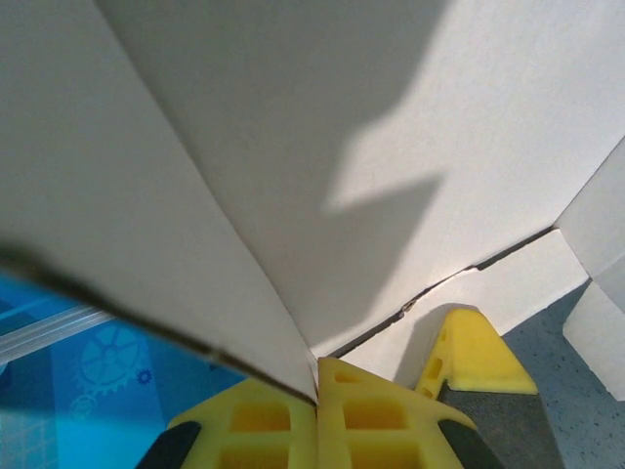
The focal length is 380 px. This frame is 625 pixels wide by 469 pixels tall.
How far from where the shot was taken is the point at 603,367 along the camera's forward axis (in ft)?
0.601

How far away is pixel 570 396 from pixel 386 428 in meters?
0.201

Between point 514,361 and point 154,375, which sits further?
point 154,375

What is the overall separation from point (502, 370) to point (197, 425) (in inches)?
4.75

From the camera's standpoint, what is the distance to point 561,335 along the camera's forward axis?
0.203 meters

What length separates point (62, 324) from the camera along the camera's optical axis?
0.781 meters

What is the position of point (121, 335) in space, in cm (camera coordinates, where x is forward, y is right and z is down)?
(78.8, -39.9, 20.2)

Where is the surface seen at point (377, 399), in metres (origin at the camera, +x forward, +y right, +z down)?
(0.071, 0.012, 0.030)

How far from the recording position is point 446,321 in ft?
0.510

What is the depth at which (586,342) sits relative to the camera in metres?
0.187

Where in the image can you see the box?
(293, 148)

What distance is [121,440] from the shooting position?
685 mm

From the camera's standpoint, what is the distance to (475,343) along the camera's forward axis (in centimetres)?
14.8

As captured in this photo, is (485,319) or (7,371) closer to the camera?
(485,319)

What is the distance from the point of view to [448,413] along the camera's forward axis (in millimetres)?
65

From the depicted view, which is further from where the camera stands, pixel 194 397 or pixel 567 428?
pixel 194 397

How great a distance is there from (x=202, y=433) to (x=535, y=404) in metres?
0.130

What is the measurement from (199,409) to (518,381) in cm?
12.2
